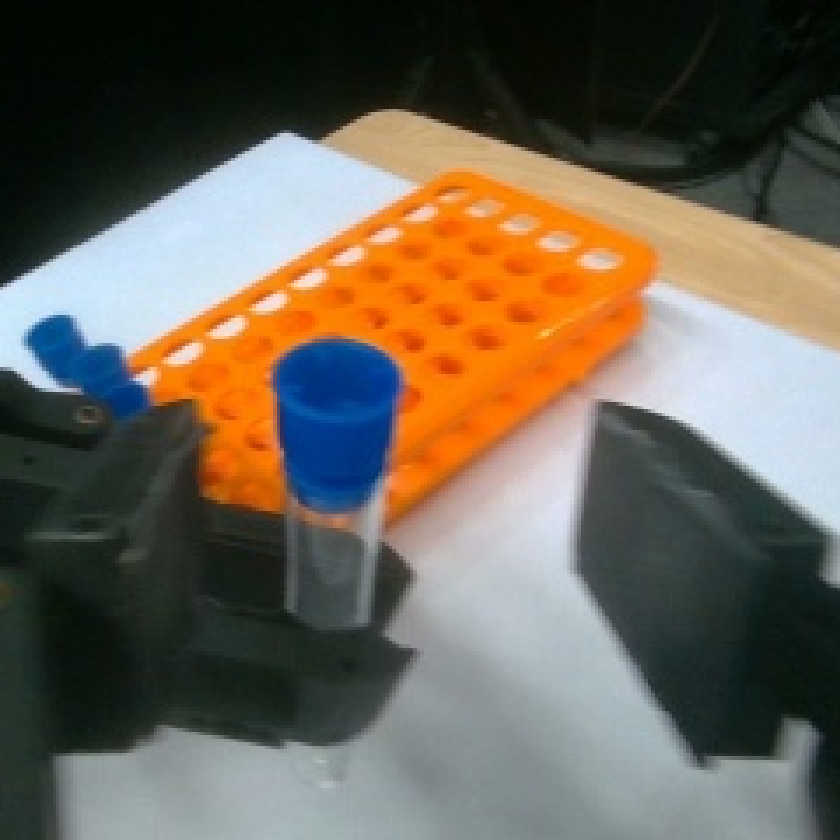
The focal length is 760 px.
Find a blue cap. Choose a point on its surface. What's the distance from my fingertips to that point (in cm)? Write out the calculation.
Where the fingertips would meet: pixel (377, 463), depth: about 11.2 cm
Blue cap: pixel (337, 379), depth: about 9.5 cm
Ahead = object depth - fingertip depth = 9.5 - 11.2 = -1.7 cm
Right of the fingertips: about -0.6 cm
Down from the fingertips: about -1.1 cm
Straight-line distance = sqrt(ahead^2 + right^2 + down^2) = sqrt((-1.7)^2 + (-0.6)^2 + (-1.1)^2) = 2.1 cm
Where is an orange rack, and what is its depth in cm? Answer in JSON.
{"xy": [481, 281], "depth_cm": 32.3}
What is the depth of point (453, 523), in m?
0.298
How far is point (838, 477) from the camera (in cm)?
27.8
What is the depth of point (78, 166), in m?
1.085
